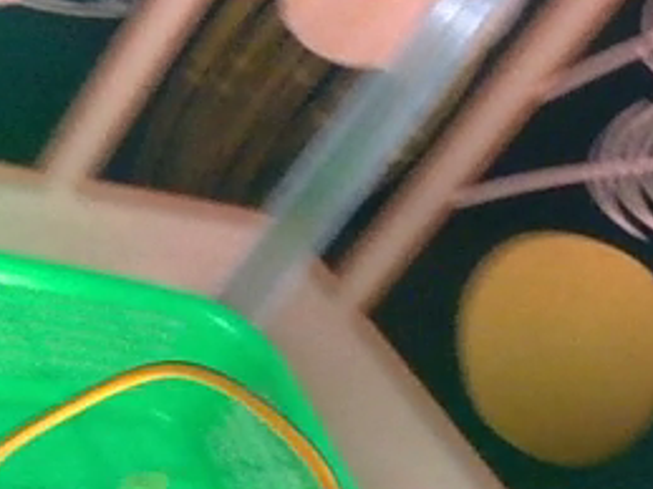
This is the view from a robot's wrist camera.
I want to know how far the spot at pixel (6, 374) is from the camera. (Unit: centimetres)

69 cm

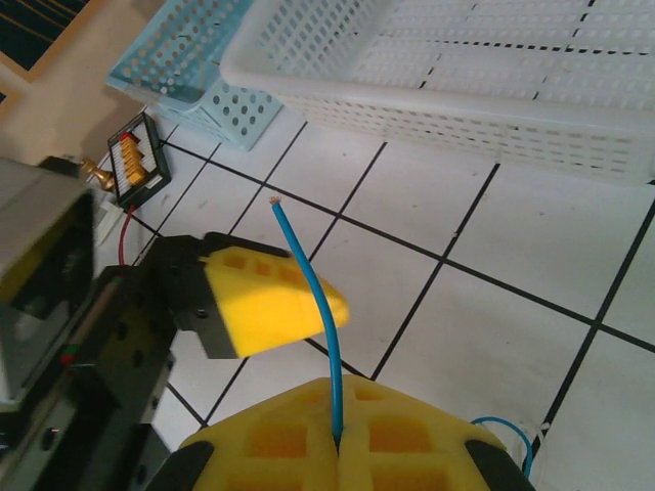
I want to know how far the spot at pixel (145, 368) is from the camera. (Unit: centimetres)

15 cm

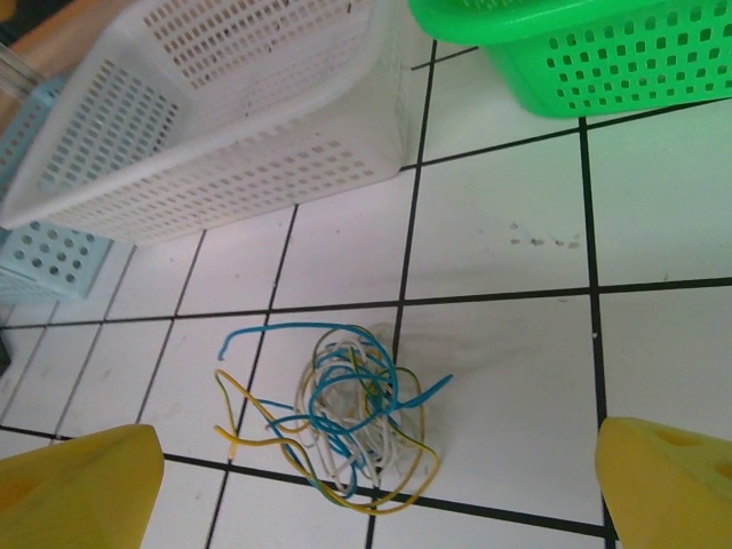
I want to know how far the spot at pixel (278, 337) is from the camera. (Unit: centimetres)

29 cm

